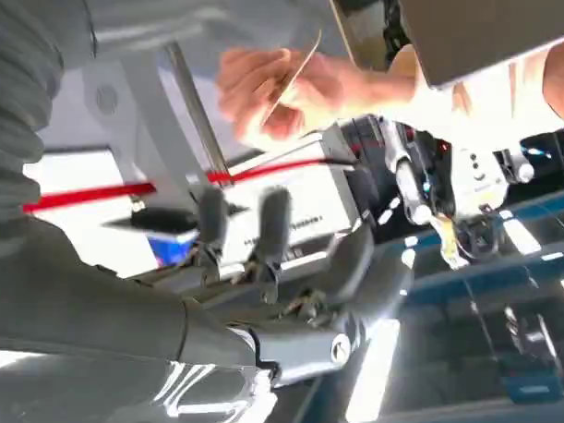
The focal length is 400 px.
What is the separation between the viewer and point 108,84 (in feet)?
4.613

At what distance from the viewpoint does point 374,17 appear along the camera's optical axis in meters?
2.802

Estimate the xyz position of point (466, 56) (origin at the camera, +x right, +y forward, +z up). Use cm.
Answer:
(9.5, 19.8, 7.9)

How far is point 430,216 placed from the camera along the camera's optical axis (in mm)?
1906

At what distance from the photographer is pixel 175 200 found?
4.592ft

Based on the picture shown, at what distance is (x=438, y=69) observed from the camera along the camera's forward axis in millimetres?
204

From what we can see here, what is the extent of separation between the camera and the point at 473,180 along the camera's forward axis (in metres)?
1.825

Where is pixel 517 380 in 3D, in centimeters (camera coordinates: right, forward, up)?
(117.5, 188.5, -84.2)

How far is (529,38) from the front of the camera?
0.608 feet

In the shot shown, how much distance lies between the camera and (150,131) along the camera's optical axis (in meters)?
1.379

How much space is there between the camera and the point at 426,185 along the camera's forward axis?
6.397 feet

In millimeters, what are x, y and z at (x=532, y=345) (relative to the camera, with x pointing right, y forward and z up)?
(1229, 1852, -660)
